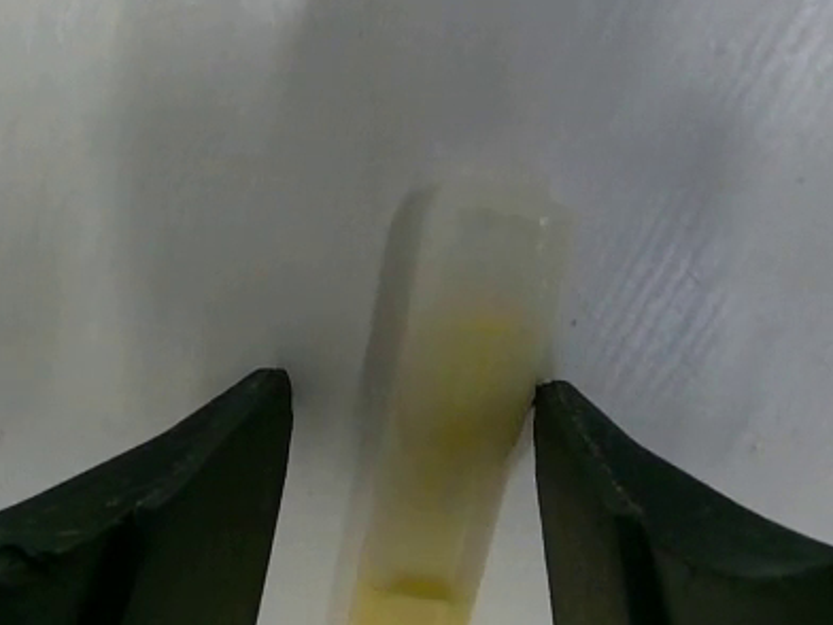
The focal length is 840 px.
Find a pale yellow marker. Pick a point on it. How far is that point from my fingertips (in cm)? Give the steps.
Where the fingertips would meet: pixel (408, 394), depth ≈ 14.9 cm
Pale yellow marker: pixel (472, 356), depth ≈ 14.6 cm
Ahead = object depth - fingertip depth = 14.6 - 14.9 = -0.3 cm
Right of the fingertips ≈ 1.1 cm
Down from the fingertips ≈ -0.7 cm
Straight-line distance = √(ahead² + right² + down²) = √((-0.3)² + 1.1² + (-0.7)²) = 1.3 cm
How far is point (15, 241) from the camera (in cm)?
13.6
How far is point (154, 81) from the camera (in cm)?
12.6
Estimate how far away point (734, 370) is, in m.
0.149
